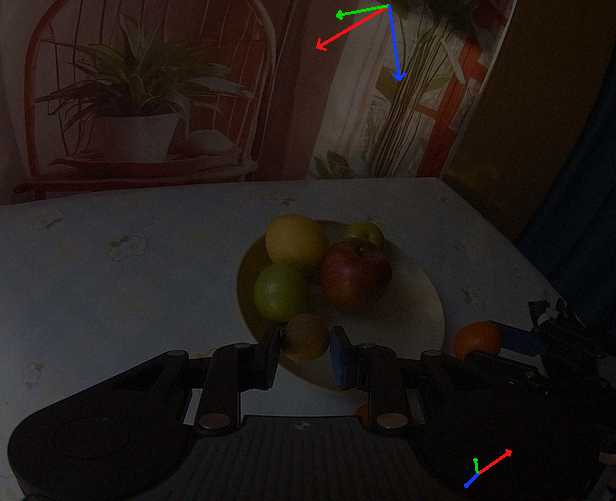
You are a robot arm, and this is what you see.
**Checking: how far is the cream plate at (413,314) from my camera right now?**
11.1 inches

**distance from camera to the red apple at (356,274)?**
9.2 inches

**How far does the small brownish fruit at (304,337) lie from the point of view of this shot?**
5.7 inches

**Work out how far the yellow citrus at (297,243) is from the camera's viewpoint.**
10.3 inches

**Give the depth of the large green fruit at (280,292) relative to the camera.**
8.8 inches

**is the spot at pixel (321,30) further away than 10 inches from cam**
yes

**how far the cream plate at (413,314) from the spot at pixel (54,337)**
13.1 inches

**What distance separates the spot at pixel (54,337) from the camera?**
7.1 inches

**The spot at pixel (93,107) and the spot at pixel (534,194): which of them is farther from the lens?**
the spot at pixel (534,194)

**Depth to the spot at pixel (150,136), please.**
15.9 inches

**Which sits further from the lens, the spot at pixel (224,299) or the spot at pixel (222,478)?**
the spot at pixel (224,299)

